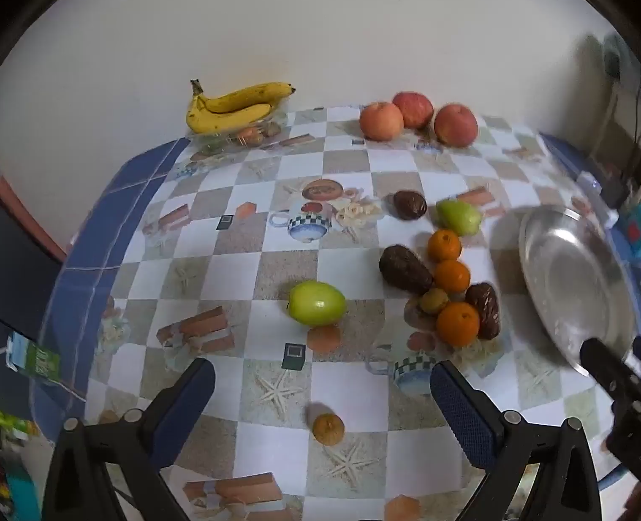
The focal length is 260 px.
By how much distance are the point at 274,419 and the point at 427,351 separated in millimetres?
144

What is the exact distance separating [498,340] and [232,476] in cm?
28.2

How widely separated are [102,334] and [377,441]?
310mm

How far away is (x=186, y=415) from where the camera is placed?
70mm

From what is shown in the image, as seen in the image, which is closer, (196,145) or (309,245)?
(309,245)

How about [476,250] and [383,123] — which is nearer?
[476,250]

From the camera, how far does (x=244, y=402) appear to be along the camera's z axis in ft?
0.62

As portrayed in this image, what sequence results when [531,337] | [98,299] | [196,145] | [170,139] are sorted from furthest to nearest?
[170,139] → [196,145] → [98,299] → [531,337]

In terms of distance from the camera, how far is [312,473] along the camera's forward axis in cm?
16.0

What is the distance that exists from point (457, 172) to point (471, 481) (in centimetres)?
35.5

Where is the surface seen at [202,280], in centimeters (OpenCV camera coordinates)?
(-11.7, 1.8, 23.7)

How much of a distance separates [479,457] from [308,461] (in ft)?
0.53

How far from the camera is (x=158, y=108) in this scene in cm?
35.2

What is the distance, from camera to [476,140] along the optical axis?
12.60 inches

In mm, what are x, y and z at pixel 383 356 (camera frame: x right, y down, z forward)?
(53, 81, 204)

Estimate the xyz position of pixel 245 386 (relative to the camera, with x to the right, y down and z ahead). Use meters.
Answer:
(-0.064, 0.106, 0.195)

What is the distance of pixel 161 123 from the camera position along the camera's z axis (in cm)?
37.2

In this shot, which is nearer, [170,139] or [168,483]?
[168,483]

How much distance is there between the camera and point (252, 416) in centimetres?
18.4

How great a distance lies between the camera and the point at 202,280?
0.776 feet

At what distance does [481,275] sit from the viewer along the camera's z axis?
0.771ft

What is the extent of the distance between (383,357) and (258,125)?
0.34 metres

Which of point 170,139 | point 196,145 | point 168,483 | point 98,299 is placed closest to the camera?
point 168,483
